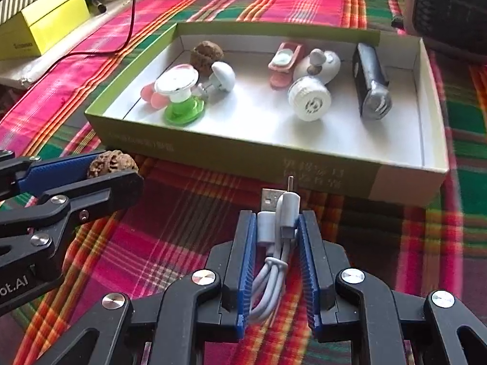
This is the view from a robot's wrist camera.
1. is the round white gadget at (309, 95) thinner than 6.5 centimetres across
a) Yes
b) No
a
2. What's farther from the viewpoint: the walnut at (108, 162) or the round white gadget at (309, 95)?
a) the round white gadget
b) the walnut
a
